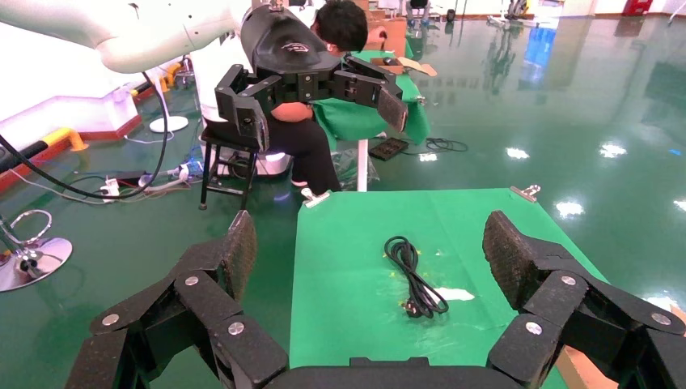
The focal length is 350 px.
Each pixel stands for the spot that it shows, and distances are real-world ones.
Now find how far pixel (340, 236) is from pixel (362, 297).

about 16.3 centimeters

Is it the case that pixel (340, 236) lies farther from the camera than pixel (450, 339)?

yes

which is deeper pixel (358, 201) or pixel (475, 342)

pixel (358, 201)

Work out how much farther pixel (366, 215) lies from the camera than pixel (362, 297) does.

about 18.3 centimeters

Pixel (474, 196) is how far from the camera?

about 84.8 centimeters

